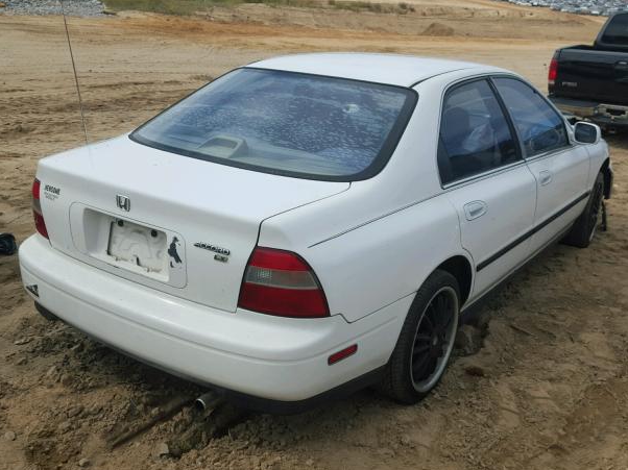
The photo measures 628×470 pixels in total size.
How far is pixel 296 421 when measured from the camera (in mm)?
3277

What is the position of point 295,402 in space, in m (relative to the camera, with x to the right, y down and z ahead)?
(-0.07, 0.65, 2.75)

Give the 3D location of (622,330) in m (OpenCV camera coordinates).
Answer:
(1.94, 0.60, 4.46)

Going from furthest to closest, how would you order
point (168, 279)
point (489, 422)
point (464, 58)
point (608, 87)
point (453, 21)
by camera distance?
point (453, 21), point (464, 58), point (608, 87), point (489, 422), point (168, 279)

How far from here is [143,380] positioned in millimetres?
3511

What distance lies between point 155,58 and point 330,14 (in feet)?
66.8

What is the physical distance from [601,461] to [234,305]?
6.03ft

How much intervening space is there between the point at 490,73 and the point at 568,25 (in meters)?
41.4

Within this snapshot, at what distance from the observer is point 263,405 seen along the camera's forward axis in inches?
108

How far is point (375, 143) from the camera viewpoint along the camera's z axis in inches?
128

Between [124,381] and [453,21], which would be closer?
[124,381]

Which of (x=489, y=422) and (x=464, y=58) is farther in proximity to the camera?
(x=464, y=58)

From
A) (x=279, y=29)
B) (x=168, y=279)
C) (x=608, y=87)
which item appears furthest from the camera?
(x=279, y=29)

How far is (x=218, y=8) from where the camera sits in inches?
1276

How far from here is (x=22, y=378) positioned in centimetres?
349

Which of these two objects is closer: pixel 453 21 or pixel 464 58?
pixel 464 58

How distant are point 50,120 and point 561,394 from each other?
8149mm

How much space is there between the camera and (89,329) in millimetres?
3070

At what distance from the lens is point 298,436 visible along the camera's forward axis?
3177 millimetres

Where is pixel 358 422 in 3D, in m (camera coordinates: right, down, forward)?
(0.21, 0.88, 3.30)

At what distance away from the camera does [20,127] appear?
9.12m

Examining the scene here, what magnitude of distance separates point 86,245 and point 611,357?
299 centimetres

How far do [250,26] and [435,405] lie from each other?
85.6ft
